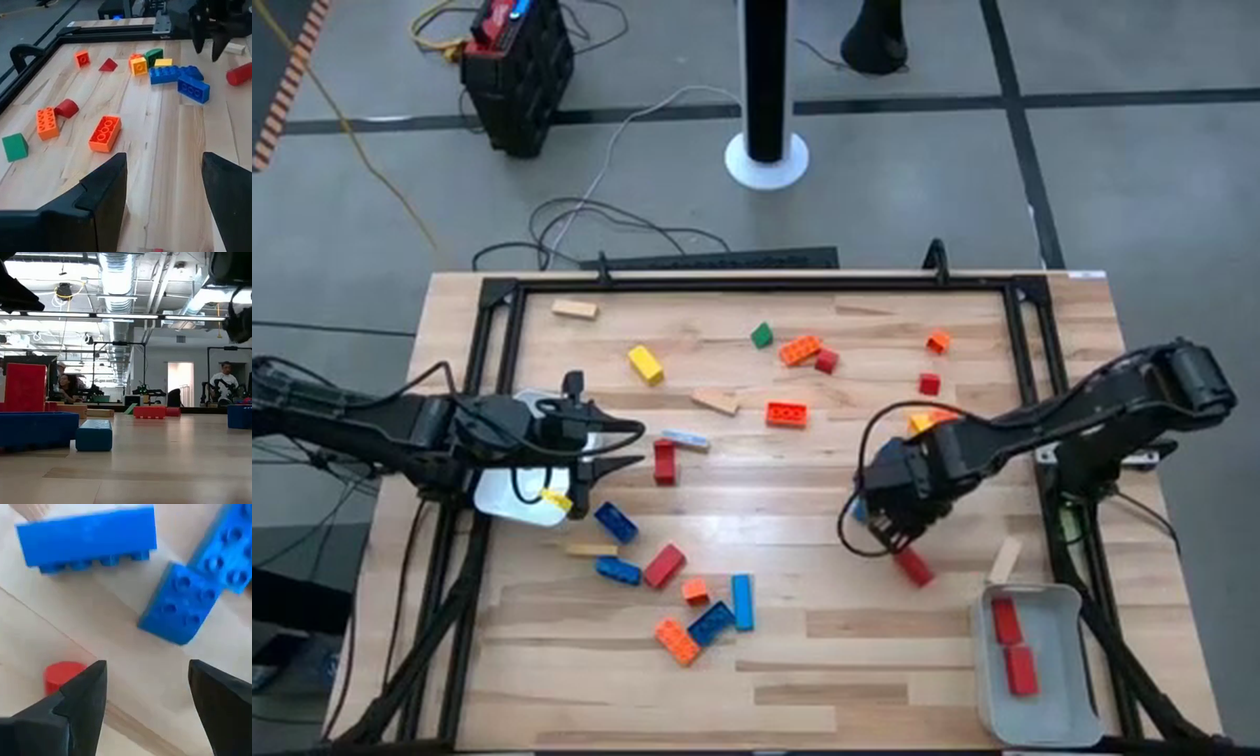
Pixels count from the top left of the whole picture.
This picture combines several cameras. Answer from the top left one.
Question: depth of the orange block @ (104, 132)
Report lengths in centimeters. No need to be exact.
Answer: 38 cm

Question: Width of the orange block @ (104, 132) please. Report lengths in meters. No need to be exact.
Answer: 0.04 m

